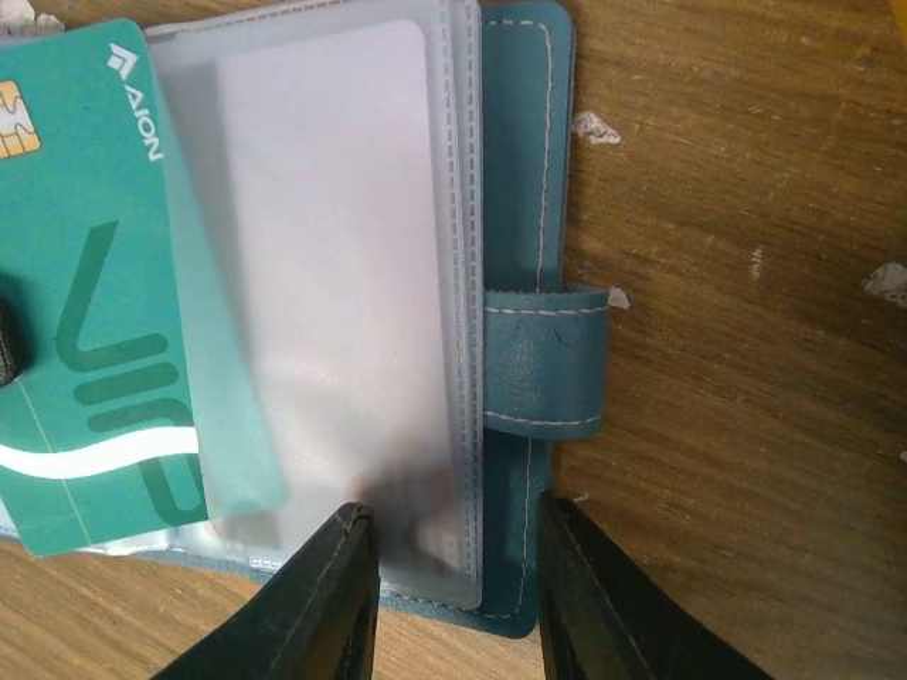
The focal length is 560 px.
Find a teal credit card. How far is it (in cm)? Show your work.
Pixel: (99, 442)
Opposite edges: (55, 37), (107, 541)
Apparent size = √((107 − 55)² + (541 − 37)²) = 507 px
True size ≈ 8.8 cm
Depth = focal length × true size ÷ apparent size = 560 × 8.8 ÷ 507 = 9.7 cm
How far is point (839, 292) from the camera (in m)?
0.08
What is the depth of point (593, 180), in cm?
8.7
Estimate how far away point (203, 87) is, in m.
0.09
